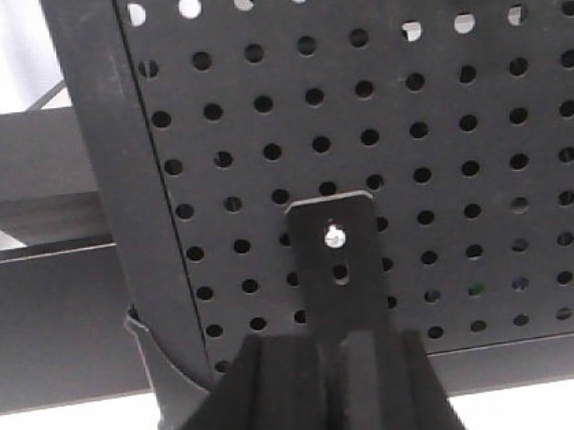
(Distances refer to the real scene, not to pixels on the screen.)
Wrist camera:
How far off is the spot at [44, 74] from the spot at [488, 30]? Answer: 869 mm
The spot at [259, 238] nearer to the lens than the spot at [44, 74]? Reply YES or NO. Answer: YES
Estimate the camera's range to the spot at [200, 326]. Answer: 246 mm
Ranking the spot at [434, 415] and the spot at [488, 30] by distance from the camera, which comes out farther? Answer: The spot at [488, 30]
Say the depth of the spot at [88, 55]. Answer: 201 mm
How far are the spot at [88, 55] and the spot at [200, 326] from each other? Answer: 101 mm
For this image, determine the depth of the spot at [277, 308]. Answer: 241 mm
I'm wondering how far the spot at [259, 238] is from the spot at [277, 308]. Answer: 29 mm
